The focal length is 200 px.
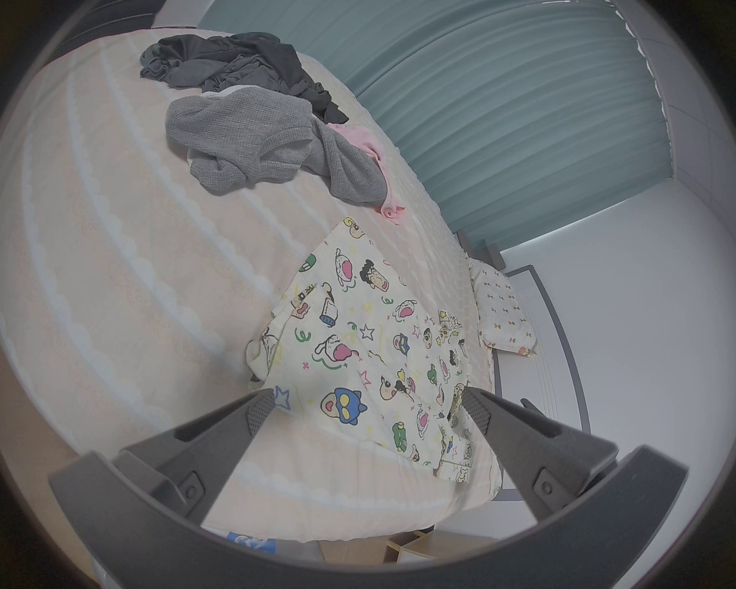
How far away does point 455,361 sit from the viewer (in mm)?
490

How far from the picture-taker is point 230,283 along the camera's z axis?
0.172m

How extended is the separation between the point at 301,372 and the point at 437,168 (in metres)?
1.525

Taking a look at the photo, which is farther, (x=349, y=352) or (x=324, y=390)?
(x=349, y=352)

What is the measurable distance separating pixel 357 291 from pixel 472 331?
68.5 centimetres

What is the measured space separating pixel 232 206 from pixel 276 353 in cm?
17.6

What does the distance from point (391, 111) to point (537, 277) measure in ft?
5.028

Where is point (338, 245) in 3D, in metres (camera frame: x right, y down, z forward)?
(-0.046, -0.077, 0.305)

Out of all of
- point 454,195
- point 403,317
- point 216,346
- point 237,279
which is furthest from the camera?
point 454,195

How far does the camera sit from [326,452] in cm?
17.9

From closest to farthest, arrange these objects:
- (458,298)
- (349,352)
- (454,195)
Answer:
1. (349,352)
2. (458,298)
3. (454,195)

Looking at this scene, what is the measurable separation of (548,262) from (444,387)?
4.965 ft

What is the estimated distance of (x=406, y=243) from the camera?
1.729 ft

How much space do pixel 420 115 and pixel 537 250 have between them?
1.383 meters

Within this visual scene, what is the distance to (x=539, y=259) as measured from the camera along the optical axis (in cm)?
127.3

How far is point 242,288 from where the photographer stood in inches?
7.06

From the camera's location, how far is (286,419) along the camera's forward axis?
0.165 metres

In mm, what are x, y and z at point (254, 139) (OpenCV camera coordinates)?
(-131, -181, 174)

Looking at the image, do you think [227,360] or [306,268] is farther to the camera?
[306,268]

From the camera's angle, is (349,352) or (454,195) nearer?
(349,352)

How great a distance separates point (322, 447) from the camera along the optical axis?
0.179 meters

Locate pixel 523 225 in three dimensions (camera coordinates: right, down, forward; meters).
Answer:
(1.314, -0.585, 1.357)

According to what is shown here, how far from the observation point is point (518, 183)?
1122 mm
